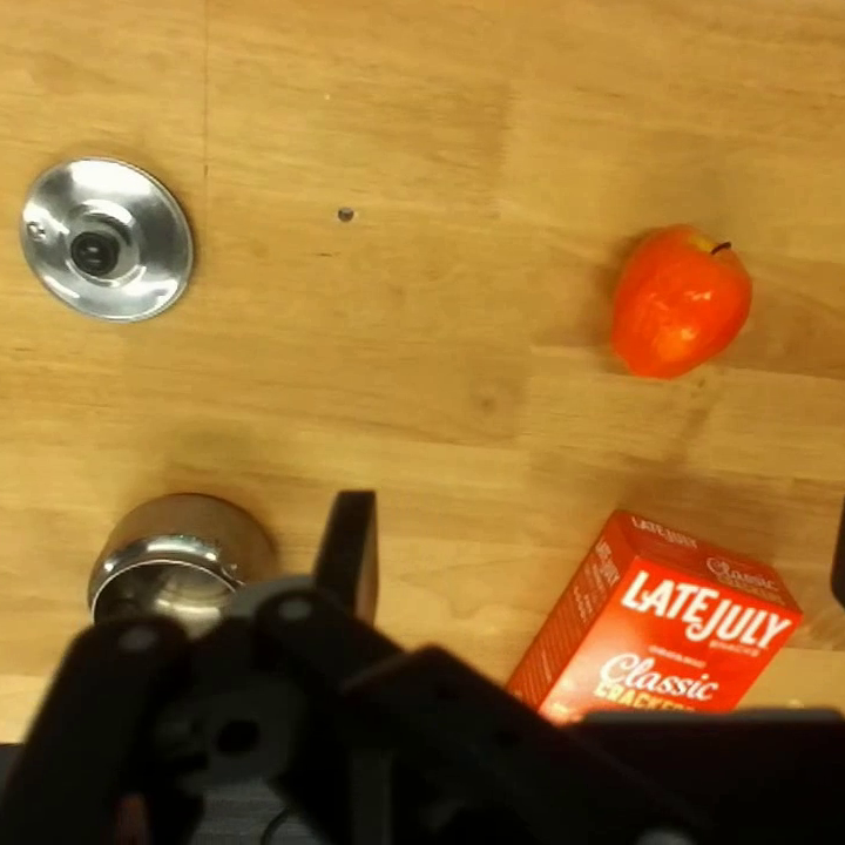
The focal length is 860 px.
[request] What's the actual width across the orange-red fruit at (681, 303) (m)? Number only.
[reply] 0.076
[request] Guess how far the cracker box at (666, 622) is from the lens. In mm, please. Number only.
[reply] 575
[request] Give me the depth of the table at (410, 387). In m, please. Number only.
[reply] 0.553
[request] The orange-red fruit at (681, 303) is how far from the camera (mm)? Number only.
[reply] 465
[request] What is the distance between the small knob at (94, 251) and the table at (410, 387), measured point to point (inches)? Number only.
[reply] 7.9
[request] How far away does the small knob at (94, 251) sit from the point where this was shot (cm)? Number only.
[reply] 47.2
